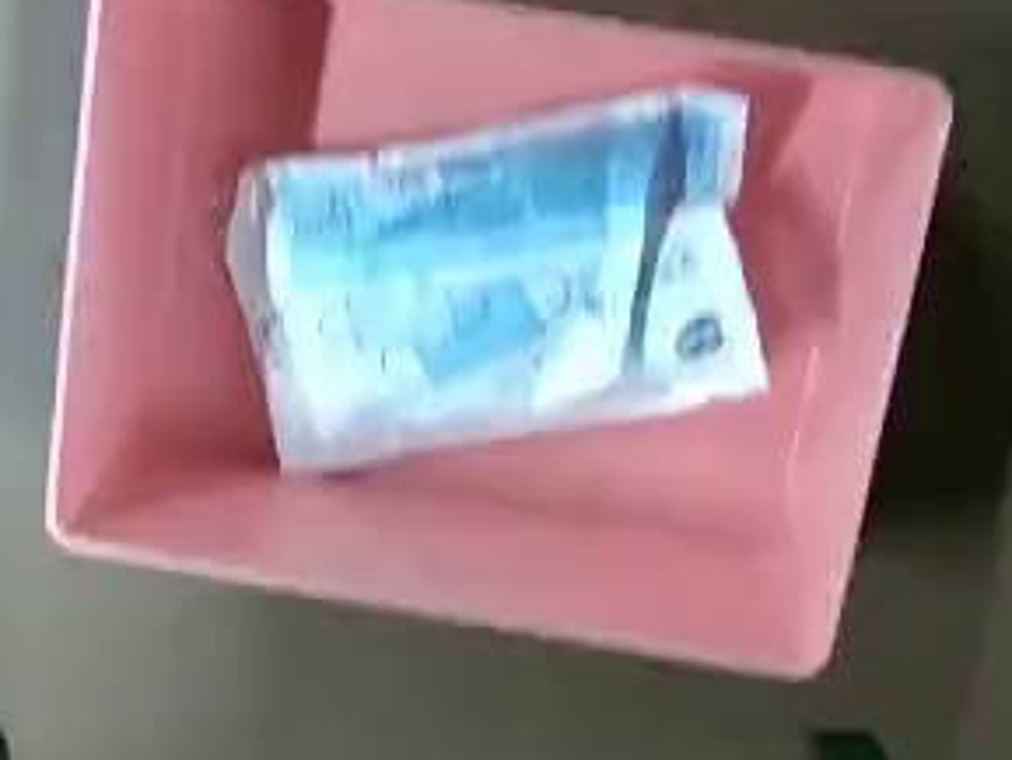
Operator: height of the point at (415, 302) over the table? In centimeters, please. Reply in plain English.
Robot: It's 2.5 centimeters up.
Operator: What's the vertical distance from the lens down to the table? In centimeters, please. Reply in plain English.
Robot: The camera is at 60.1 centimeters.
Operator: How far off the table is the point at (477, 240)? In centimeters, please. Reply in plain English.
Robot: Its height is 2.5 centimeters.
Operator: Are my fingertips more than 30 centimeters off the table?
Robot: yes
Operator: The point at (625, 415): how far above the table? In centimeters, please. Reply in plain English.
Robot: Its height is 0.0 centimeters.
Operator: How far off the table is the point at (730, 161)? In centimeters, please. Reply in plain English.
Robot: It's 1.8 centimeters up.
